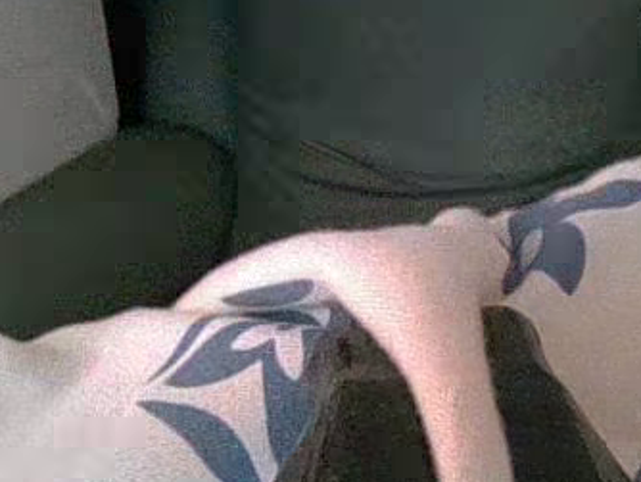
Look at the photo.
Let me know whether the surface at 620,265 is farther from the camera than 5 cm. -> Yep.
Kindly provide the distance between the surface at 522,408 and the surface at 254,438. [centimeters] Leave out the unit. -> 4.8
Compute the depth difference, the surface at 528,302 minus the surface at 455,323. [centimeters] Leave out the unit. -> 3.8
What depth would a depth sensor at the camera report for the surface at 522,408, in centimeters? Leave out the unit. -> 6.8
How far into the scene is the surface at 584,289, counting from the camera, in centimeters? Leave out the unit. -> 11.5
